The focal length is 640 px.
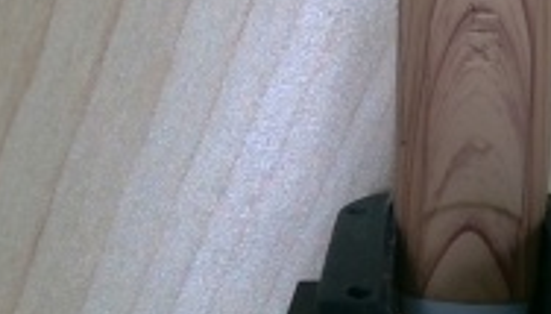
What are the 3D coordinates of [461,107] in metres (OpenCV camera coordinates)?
(0.023, -0.006, 0.078)

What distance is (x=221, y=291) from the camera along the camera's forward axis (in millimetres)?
113

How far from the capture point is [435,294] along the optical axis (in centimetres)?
7.9

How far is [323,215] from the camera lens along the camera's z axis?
0.356 feet

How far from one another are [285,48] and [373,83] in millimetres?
15

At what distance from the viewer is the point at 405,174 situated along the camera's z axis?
0.08 meters

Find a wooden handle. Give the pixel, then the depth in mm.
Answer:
(479, 80), 77 mm

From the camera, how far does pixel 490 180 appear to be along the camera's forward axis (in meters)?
0.08

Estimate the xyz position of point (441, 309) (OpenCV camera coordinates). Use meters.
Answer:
(0.021, 0.020, 0.079)

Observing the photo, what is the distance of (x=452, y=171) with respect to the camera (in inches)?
3.09

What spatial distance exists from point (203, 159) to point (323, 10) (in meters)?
0.03

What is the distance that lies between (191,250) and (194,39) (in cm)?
3.6

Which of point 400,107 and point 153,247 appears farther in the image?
point 153,247

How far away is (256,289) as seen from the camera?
0.11 meters

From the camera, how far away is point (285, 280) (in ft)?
0.36

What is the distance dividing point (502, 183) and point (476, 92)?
1.2 centimetres

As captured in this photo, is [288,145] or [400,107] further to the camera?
[288,145]
